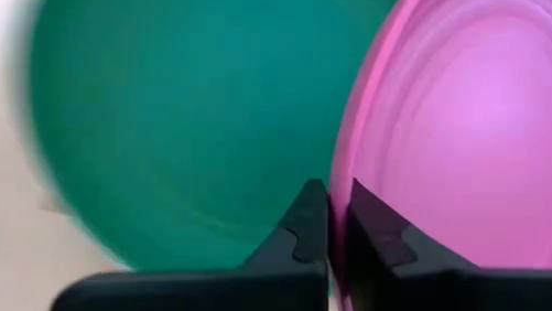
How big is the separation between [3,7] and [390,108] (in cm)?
22.4

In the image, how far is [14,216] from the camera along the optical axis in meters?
0.190

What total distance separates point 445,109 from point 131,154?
0.517ft

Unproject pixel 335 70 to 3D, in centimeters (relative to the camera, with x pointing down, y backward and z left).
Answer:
(-5.8, -24.1, -4.1)

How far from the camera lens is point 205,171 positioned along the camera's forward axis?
0.688ft

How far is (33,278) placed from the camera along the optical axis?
0.611ft

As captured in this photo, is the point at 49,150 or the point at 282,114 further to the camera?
the point at 282,114

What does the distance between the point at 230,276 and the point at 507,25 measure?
156 millimetres

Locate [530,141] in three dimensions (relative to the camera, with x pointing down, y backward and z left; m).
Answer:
(-0.006, -0.154, -0.115)

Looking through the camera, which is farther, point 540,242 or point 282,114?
point 282,114

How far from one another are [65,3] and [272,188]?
0.481ft

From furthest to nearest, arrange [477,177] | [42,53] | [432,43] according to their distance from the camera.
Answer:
[42,53] > [477,177] > [432,43]

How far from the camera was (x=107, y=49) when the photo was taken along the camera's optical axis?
0.200m

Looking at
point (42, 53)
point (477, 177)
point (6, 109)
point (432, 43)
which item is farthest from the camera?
point (6, 109)

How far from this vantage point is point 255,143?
220 millimetres

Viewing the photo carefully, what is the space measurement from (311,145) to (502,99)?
111 mm

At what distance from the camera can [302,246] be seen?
0.068 metres

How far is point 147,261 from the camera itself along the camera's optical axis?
174mm

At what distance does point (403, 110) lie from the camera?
0.127 meters

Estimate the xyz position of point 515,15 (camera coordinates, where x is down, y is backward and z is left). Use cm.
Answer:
(-5.7, -13.8, -9.8)

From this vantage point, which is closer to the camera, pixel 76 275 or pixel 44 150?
pixel 44 150

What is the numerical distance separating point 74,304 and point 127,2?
0.205m

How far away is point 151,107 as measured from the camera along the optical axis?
20.7cm
